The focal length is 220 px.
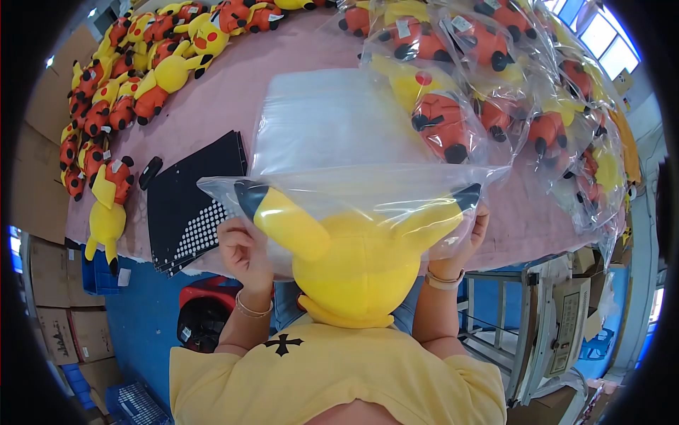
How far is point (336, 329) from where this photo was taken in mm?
284

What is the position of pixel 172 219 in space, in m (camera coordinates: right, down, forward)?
(-0.417, 0.024, 0.417)

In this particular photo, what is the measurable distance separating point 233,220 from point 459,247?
0.973 ft

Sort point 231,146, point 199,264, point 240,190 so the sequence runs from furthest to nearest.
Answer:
point 231,146
point 199,264
point 240,190

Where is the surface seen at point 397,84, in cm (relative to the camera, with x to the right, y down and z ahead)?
(13.0, -29.2, 43.5)

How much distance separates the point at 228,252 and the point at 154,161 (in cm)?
50.0

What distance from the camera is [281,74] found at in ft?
1.735

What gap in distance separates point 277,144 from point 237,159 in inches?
3.91

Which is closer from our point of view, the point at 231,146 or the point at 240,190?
the point at 240,190

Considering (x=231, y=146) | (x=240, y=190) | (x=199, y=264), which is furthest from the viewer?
(x=231, y=146)

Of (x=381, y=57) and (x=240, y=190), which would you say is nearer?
(x=240, y=190)

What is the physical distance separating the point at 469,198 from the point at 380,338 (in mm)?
223

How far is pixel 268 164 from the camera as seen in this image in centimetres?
45.5

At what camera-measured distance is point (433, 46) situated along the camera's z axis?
0.352 metres

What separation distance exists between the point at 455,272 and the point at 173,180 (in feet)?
2.136

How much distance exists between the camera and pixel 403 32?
358 millimetres

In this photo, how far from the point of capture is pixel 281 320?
20.21 inches

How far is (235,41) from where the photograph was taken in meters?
0.588

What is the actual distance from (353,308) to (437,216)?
0.133 meters

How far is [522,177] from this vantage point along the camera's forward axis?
45.4 cm

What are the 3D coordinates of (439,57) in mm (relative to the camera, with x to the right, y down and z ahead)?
(221, -344, 366)

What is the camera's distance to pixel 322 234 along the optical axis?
227 mm
